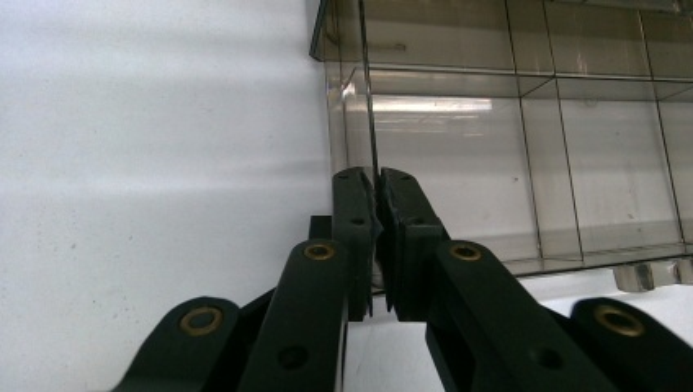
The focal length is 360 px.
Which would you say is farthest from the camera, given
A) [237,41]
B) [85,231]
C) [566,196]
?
[566,196]

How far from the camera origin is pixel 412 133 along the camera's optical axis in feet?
0.416

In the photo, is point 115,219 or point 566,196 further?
point 566,196

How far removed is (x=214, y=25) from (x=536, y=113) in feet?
0.411

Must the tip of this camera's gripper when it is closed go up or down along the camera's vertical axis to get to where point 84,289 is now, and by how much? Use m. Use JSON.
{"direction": "down", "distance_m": 0.019}

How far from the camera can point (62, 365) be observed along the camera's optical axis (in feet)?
0.299

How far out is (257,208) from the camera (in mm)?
110

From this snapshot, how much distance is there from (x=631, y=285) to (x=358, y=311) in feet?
0.325

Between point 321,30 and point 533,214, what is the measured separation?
0.101m

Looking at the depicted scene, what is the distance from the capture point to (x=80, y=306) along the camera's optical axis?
3.71 inches

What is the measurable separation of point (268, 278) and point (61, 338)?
0.180 ft

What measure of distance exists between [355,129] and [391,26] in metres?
0.050

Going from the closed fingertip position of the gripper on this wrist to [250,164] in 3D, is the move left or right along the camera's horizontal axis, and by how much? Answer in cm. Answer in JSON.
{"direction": "left", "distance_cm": 4.0}

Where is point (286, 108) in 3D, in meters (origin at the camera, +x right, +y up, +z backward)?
(-0.019, 0.029, -0.118)

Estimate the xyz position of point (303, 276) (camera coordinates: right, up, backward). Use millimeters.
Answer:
(-7, -14, -63)

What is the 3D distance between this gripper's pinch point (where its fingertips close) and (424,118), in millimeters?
43

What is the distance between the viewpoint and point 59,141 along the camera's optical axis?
0.326 ft

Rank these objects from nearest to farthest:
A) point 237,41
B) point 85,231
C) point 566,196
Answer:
point 85,231
point 237,41
point 566,196

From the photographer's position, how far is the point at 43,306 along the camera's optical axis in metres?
0.092

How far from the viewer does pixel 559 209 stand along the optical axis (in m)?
0.137

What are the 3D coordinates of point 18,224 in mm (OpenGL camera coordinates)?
(-87, -8, -94)

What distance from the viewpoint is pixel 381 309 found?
0.374 ft

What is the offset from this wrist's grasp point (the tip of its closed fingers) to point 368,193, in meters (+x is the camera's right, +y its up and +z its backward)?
(-0.005, 0.007, 0.023)

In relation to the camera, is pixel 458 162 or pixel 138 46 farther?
pixel 458 162

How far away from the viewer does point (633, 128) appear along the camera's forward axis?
0.501 ft

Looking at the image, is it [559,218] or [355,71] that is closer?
[355,71]

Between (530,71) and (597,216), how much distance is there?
65 mm
